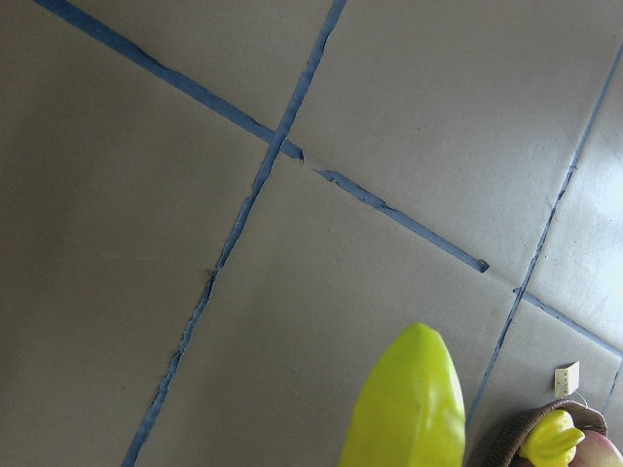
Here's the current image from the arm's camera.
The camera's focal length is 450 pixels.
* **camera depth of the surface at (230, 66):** 31.1 cm.
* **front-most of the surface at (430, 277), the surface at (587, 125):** The surface at (430, 277).
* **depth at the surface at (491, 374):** 56.7 cm.
